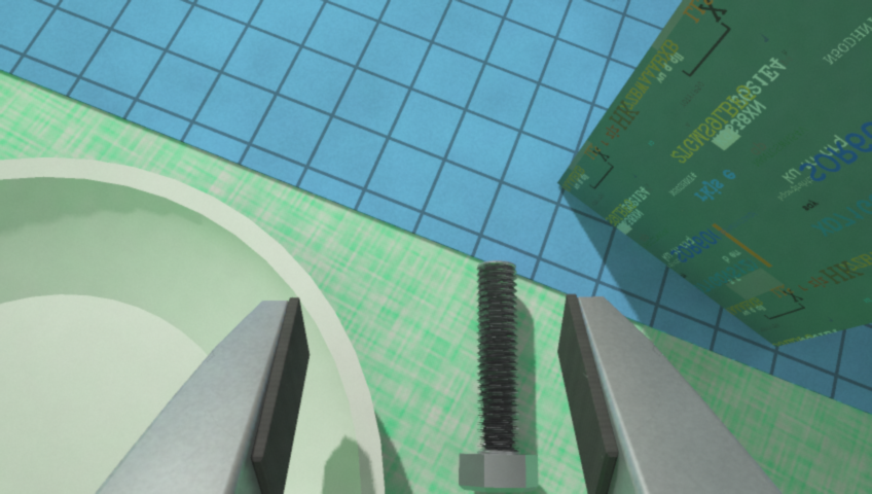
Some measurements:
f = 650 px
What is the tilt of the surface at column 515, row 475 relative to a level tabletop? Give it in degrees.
0

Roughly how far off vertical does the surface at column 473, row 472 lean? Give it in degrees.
30

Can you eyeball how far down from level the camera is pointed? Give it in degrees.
72

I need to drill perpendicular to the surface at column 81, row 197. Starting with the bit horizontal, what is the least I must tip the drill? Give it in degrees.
52

